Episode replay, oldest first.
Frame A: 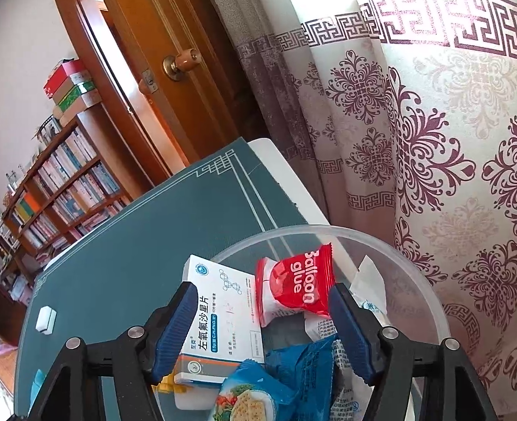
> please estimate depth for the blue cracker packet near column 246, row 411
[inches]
3.4
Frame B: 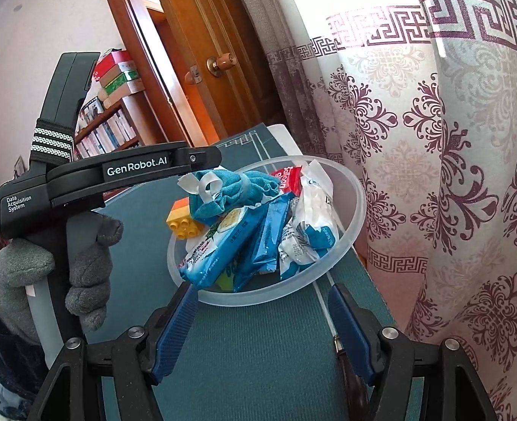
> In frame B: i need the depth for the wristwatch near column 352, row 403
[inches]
3.9
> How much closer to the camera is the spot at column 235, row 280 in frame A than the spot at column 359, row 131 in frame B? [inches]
4.3
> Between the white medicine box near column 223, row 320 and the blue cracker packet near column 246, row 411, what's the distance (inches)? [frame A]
2.8
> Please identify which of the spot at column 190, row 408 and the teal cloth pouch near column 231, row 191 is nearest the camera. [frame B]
spot at column 190, row 408
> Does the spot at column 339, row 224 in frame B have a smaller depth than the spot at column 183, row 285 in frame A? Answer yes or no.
No.
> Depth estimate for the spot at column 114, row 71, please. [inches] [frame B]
39.5
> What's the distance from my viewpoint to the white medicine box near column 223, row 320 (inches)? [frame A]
6.0
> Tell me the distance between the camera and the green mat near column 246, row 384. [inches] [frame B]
5.5
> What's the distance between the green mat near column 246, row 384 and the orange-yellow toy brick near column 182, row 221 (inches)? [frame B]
6.8
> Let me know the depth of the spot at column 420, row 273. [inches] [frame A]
5.0
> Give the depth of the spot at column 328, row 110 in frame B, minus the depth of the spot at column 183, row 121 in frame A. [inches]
7.9
